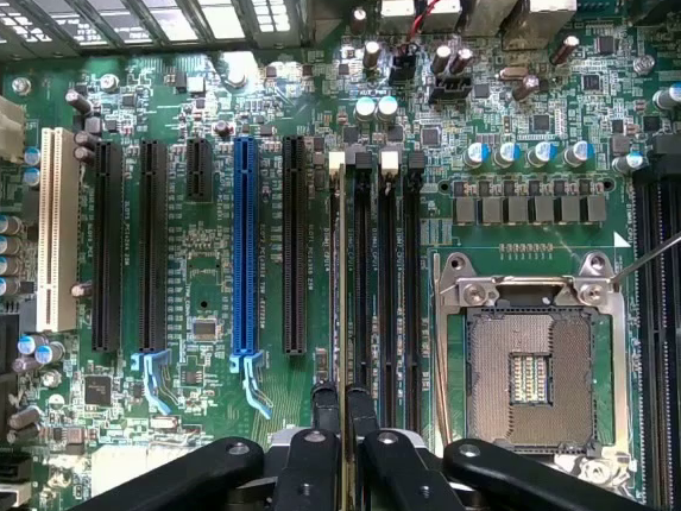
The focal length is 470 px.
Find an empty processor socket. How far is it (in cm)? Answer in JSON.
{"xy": [534, 371], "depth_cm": 18.8}
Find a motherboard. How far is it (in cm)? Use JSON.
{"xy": [206, 105], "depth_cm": 20.6}
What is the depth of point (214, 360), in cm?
20.0
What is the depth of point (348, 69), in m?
0.201
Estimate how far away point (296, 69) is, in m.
0.204
